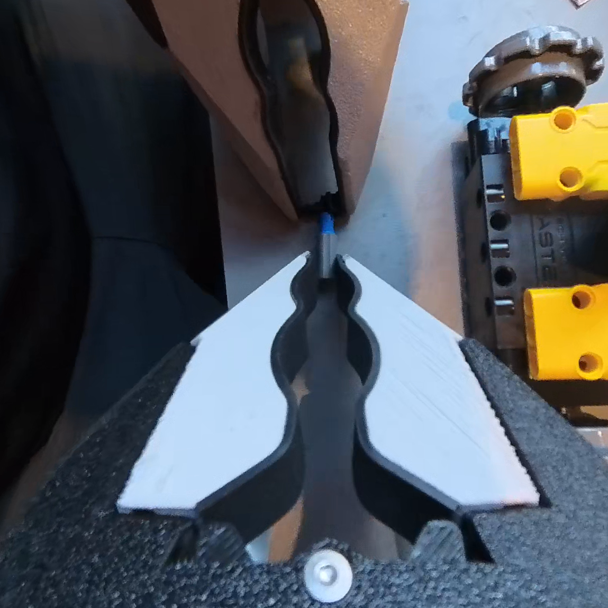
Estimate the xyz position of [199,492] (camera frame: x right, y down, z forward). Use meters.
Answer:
(-0.015, 0.029, 0.066)

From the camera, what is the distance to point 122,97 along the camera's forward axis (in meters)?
0.296

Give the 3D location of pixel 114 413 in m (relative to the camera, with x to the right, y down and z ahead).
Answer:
(-0.034, 0.020, 0.081)

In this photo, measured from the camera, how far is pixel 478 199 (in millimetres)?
124

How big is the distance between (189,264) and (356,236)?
187mm

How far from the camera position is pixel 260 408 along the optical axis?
0.262 feet

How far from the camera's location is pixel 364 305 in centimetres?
10.8

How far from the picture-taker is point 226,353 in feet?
0.308

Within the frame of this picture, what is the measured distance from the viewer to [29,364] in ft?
0.763

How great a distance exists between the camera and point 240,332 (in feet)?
0.328

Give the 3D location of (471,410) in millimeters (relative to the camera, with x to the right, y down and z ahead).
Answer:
(31, 20, 77)

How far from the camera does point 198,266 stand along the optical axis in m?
0.318

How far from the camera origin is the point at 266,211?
0.162 m

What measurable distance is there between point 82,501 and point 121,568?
0.013 meters
